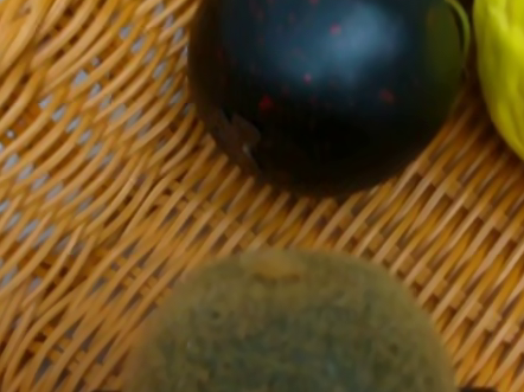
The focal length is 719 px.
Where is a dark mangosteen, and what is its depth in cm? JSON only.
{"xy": [324, 63], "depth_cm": 14.2}
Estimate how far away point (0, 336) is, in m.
0.178
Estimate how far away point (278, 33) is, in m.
0.143
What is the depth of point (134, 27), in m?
0.172
